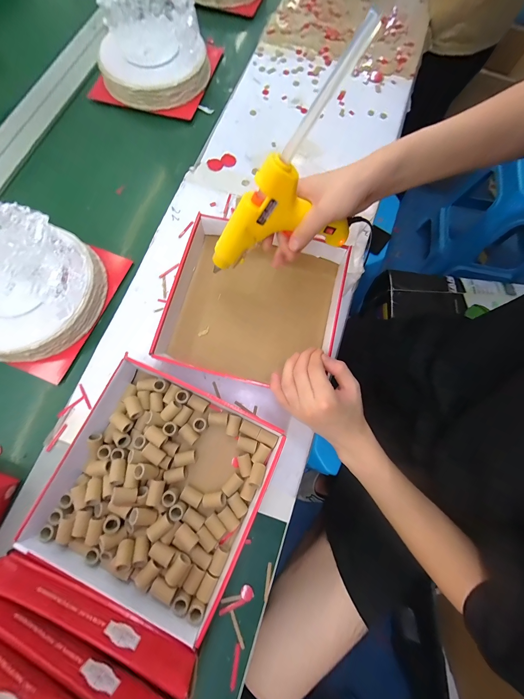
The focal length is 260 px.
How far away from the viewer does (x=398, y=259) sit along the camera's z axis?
1338 mm

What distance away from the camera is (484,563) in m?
0.303

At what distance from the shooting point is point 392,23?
0.586 meters

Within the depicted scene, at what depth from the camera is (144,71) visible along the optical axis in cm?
50.5

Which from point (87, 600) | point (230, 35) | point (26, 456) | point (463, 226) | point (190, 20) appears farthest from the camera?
point (463, 226)

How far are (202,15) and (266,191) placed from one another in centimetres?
73.7

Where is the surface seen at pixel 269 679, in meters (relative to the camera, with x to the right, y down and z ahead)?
(0.011, 0.494, 0.390)

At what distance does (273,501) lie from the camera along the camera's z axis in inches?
13.33

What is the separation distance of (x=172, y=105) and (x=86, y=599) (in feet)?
2.536

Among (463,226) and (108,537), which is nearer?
(108,537)

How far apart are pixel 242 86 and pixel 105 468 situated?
0.723m

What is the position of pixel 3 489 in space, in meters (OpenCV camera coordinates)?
(-0.316, 0.170, 0.318)

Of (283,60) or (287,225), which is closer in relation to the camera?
(287,225)

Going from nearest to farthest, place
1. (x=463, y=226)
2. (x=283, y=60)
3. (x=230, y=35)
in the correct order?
(x=283, y=60) < (x=230, y=35) < (x=463, y=226)

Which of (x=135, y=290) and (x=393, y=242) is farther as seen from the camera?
(x=393, y=242)

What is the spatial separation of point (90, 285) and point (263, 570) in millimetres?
453

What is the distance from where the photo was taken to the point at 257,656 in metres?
0.403

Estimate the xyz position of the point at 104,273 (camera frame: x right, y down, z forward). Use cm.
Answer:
(-25.3, -12.2, 41.9)

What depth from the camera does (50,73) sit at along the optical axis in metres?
0.533

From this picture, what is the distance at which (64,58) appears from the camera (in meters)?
0.546

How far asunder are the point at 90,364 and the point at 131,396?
0.339 ft

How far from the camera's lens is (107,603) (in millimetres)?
278

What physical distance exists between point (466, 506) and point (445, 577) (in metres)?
0.096
